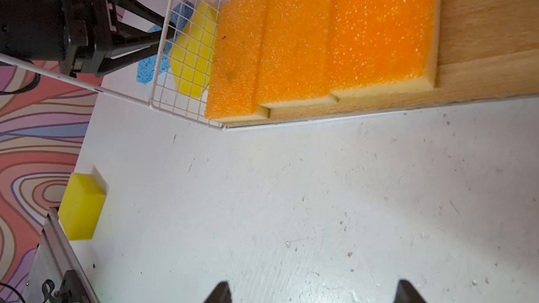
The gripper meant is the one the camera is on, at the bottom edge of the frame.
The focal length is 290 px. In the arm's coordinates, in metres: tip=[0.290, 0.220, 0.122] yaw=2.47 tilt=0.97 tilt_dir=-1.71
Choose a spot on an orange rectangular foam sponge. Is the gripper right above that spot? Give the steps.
Orange rectangular foam sponge: at (384, 45)
Where the gripper would land: (411, 267)
Error right in the picture ≈ 0.010 m, ignoring height (the point only appears left of the landing spot because of the viewpoint)
Error up in the picture ≈ 0.121 m
Picture right, in the arm's axes = (cos(yaw), sin(yaw)) = (cos(2.47), sin(2.47)) = (-0.783, 0.622)
Picture up, in the arm's axes = (-sin(yaw), cos(yaw)) = (-0.622, -0.783)
Move = error right · picture right + error up · picture up = 0.010 · (-0.783, 0.622) + 0.121 · (-0.622, -0.783) = (-0.083, -0.089) m
New position = tip + move = (0.290, 0.220) + (-0.083, -0.089) = (0.207, 0.131) m
Length of the move = √((-0.083)² + (-0.089)²) = 0.122 m
Lined up (within 0.02 m)? 0.122 ≥ 0.02, so no
